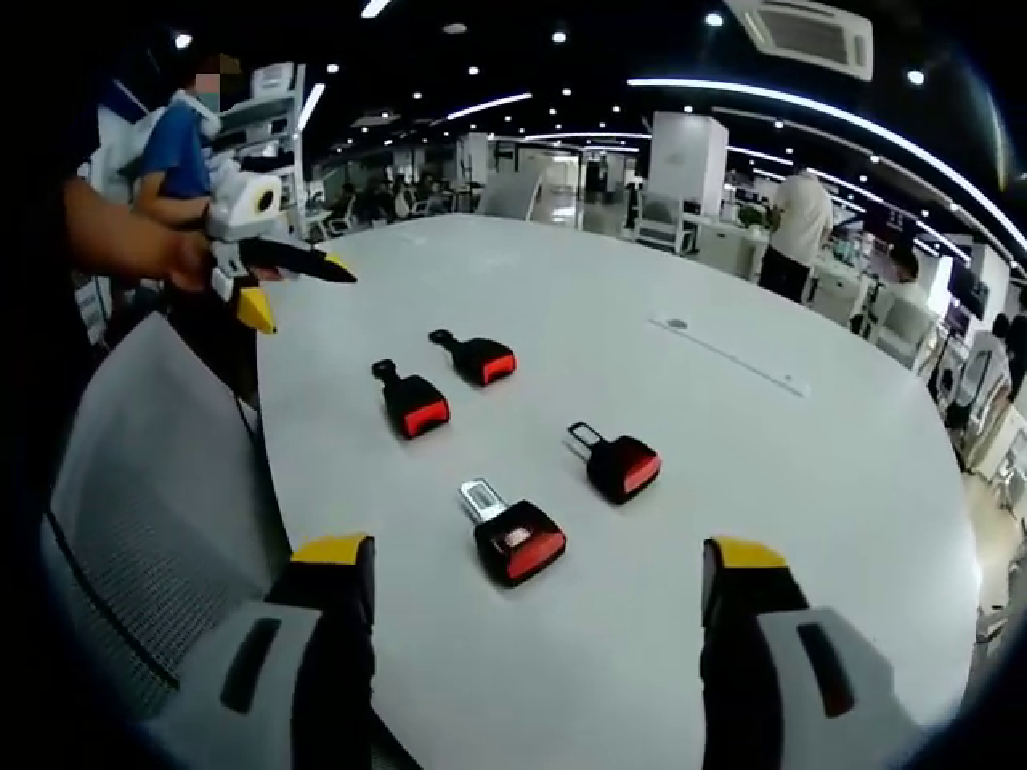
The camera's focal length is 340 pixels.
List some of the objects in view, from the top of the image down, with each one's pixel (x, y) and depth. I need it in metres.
1. white pillar: [472, 148]; 5.353 m
2. white pillar: [687, 151]; 3.924 m
3. gray mesh chair: [506, 194]; 1.585 m
4. gray mesh chair: [658, 222]; 2.723 m
5. white plastic strip: [677, 326]; 0.532 m
6. black seat belt buckle: [482, 363]; 0.362 m
7. black seat belt buckle: [414, 406]; 0.297 m
8. black seat belt buckle: [623, 467]; 0.248 m
9. black seat belt buckle: [515, 543]; 0.198 m

